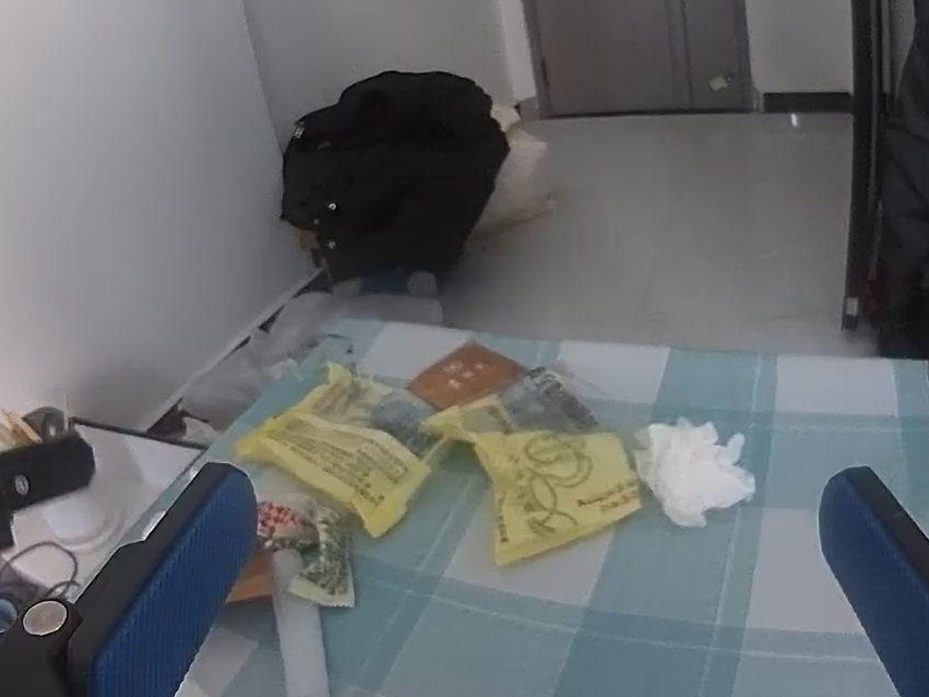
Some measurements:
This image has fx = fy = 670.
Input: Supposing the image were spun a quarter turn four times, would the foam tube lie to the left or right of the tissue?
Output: left
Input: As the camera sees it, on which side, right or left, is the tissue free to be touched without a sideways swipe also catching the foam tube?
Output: right
